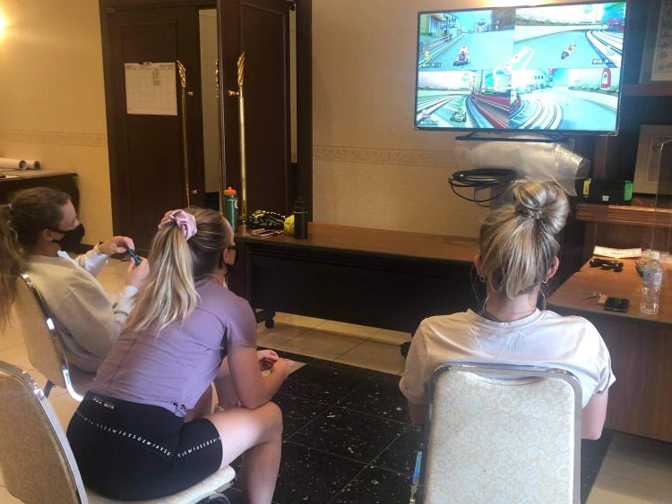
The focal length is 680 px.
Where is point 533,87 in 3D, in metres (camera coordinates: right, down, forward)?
(0.93, -0.78, 3.21)

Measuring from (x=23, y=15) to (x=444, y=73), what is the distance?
4.07m

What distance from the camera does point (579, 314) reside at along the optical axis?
2248mm

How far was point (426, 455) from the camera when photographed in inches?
56.4

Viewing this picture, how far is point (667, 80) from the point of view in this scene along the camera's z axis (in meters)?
3.14

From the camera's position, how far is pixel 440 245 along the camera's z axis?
3.22 meters

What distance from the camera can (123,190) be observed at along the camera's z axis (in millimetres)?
5507

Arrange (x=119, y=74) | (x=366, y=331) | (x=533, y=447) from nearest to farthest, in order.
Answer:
(x=533, y=447) < (x=366, y=331) < (x=119, y=74)

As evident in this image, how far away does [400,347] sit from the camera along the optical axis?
11.7ft

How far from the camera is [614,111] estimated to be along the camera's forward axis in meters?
3.01

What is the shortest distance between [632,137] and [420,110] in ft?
3.43

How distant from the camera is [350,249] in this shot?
3117 millimetres

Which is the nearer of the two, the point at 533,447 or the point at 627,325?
the point at 533,447

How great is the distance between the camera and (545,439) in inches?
52.5

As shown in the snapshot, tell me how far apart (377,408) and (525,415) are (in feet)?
5.13

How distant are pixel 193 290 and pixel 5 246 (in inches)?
31.0

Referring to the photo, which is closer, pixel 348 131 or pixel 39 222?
pixel 39 222

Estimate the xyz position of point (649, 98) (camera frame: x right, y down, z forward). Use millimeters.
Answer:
(1492, -734, 3228)

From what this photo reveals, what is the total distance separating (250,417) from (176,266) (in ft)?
1.43

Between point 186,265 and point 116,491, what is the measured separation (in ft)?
1.70

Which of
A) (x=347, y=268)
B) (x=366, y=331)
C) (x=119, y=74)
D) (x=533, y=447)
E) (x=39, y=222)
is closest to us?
(x=533, y=447)

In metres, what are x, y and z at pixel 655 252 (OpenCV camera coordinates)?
(1.17, 0.00, 2.47)

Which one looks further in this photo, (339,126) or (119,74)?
(119,74)
